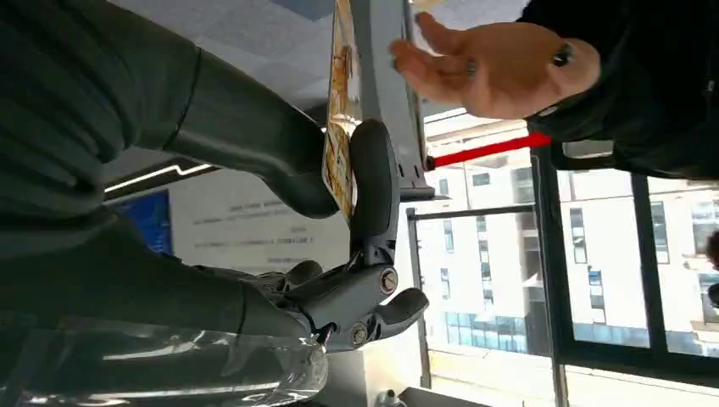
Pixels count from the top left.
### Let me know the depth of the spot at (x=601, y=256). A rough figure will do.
roughly 120 inches

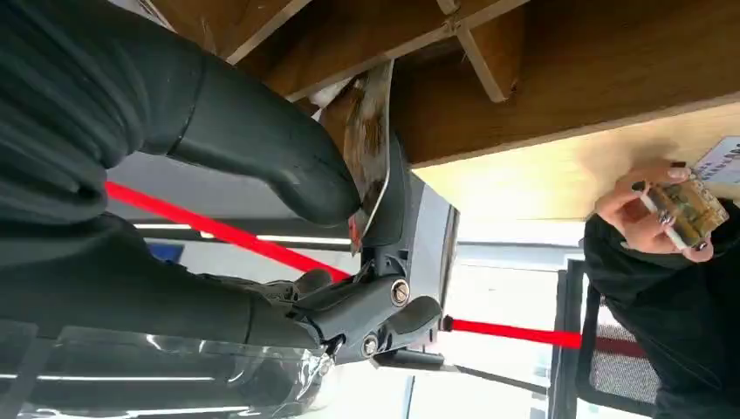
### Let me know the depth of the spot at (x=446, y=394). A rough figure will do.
roughly 142 inches

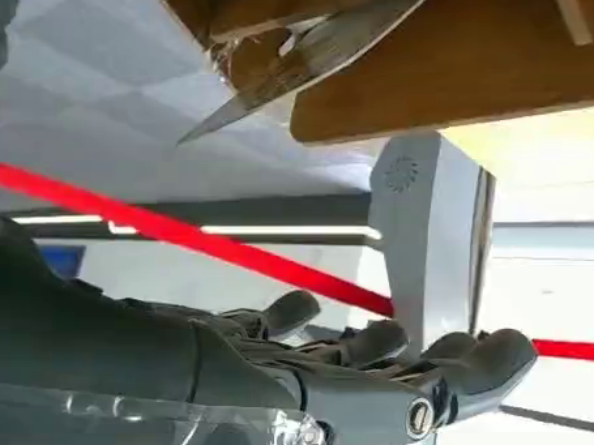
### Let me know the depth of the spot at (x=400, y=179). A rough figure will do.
roughly 54 inches

